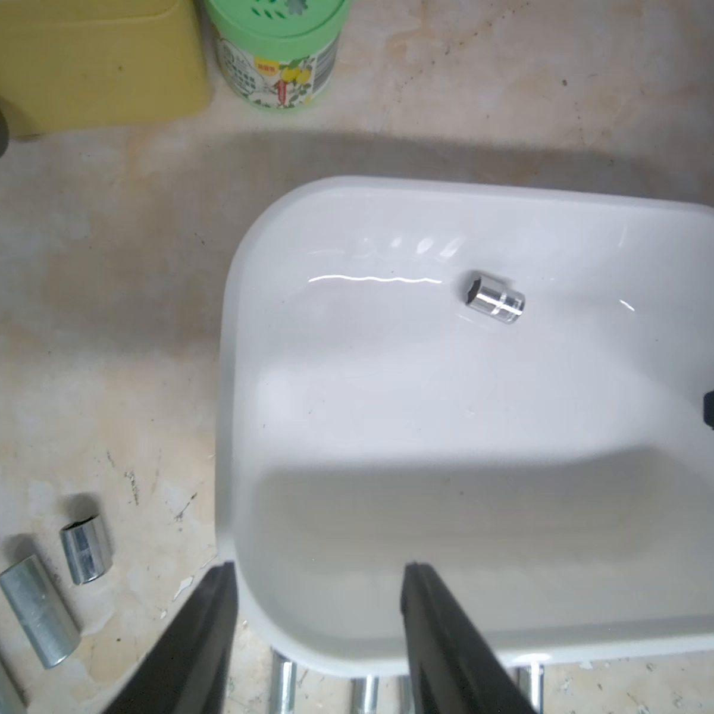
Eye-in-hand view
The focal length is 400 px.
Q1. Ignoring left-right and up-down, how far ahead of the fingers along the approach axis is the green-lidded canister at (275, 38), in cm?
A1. 14

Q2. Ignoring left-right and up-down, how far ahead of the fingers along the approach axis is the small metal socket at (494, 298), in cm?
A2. 14

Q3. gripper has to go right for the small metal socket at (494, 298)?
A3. Yep

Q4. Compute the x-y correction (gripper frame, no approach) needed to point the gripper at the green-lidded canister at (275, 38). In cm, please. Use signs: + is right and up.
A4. -2, 12

